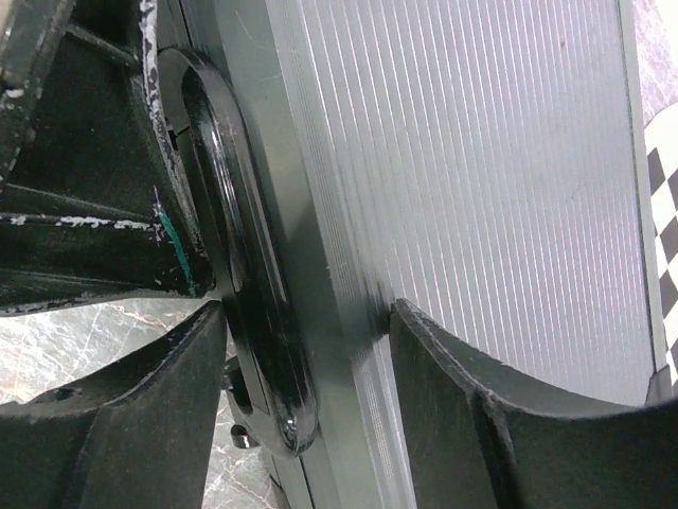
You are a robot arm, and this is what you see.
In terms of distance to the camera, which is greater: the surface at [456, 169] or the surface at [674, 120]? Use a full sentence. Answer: Depth comparison of the surface at [456, 169] and the surface at [674, 120]: the farther is the surface at [674, 120].
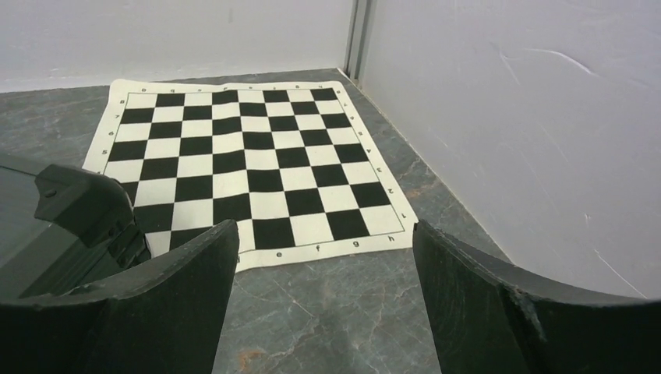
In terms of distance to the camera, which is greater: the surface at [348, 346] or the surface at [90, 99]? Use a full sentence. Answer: Depth comparison of the surface at [348, 346] and the surface at [90, 99]: the farther is the surface at [90, 99].
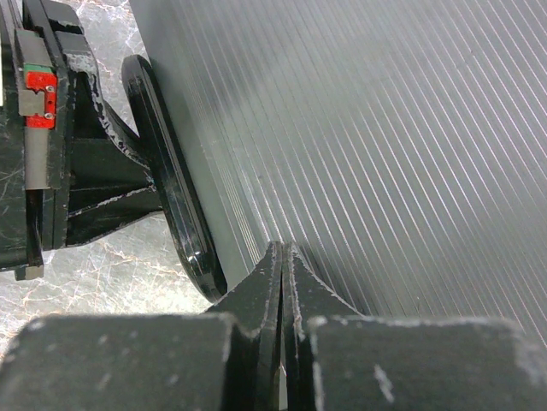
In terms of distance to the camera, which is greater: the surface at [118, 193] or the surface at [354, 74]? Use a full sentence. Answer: Depth comparison of the surface at [118, 193] and the surface at [354, 74]: the farther is the surface at [118, 193].
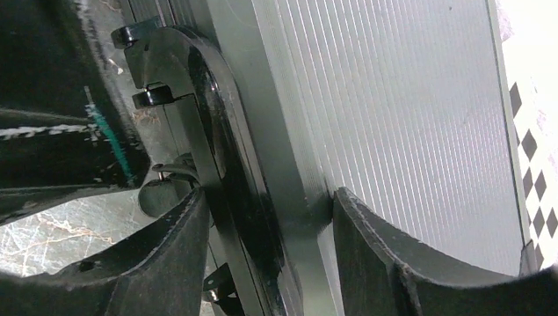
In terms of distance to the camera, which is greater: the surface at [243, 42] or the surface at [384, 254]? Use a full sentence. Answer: Depth comparison of the surface at [243, 42] and the surface at [384, 254]: the farther is the surface at [243, 42].
